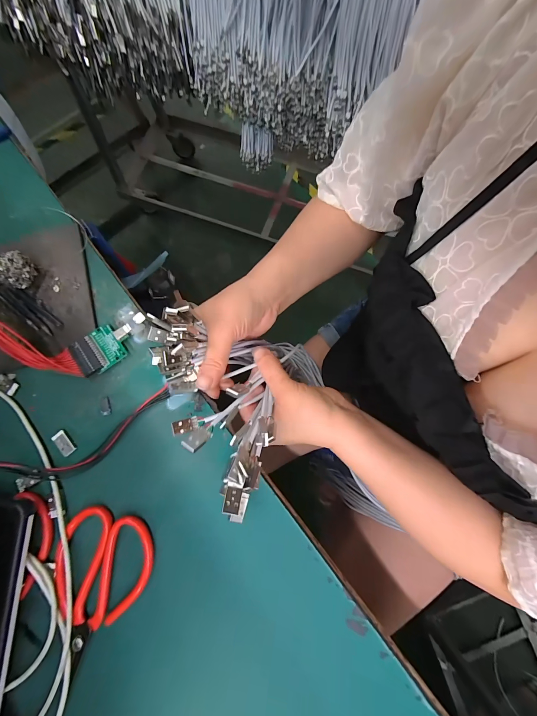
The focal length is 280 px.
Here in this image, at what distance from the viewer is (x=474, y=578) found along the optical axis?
242mm

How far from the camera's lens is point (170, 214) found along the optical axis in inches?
44.12

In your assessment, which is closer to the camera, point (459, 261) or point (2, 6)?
point (459, 261)

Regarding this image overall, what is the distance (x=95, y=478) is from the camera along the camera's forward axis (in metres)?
0.240

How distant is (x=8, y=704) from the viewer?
0.663 feet

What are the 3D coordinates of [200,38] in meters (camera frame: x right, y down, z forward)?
(-0.115, -0.540, 0.469)

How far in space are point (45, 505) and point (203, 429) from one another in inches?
6.28

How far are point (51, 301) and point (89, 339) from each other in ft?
0.198

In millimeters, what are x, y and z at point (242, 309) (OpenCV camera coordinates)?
(-23, -42, 243)

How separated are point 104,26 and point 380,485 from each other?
0.768 meters

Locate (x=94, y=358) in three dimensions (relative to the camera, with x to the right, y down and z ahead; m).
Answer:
(-0.156, 0.000, 0.249)

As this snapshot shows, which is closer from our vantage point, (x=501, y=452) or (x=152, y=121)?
(x=501, y=452)

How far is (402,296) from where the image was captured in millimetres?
216

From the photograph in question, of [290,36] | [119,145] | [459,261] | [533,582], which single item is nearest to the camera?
[459,261]

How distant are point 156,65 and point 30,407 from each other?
657 mm

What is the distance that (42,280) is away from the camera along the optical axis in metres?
0.270

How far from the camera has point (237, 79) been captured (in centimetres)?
48.4

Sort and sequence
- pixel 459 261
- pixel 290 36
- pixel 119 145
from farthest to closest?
1. pixel 119 145
2. pixel 290 36
3. pixel 459 261

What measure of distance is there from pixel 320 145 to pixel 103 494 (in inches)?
27.85

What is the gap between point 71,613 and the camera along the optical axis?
21.6 cm

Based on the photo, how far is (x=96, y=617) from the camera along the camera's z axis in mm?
218

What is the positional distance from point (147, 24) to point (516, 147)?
0.642 metres
